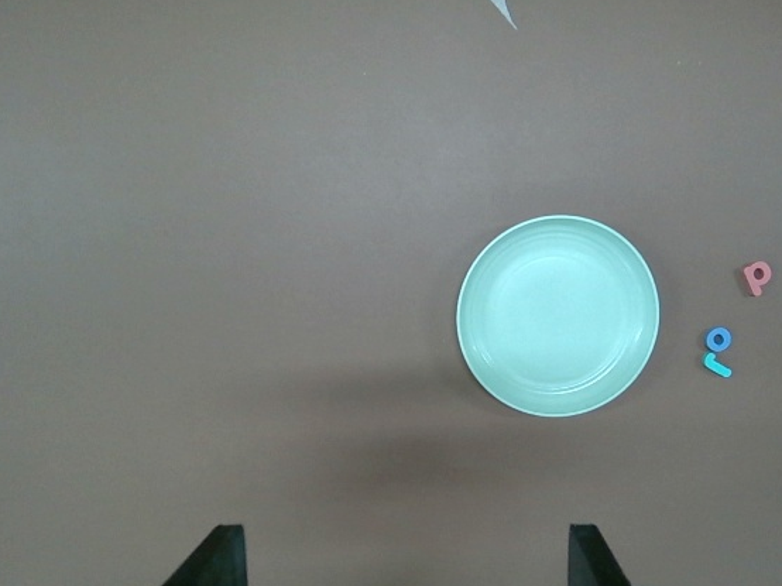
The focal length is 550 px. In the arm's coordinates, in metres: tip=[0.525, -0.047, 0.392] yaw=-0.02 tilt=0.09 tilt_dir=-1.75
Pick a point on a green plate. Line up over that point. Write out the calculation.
Green plate: at (559, 298)
Where the gripper would land: (438, 322)
Error right in the image ≈ 0.122 m
Error up in the image ≈ 0.021 m
Image right, in the arm's axes = (cos(yaw), sin(yaw)) = (cos(-0.02), sin(-0.02)) = (1.000, -0.020)
Image up, in the arm's axes = (-sin(yaw), cos(yaw)) = (0.020, 1.000)
Move = error right × image right + error up × image up = 0.122 × (1.000, -0.020) + 0.021 × (0.020, 1.000) = (0.122, 0.019) m
Goal = tip + move = (0.525, -0.047) + (0.122, 0.019) = (0.647, -0.028) m
Length of the move = √(0.122² + 0.019²) = 0.123 m
Lined up before moving (within 0.02 m)? 0.123 ≥ 0.02, so no
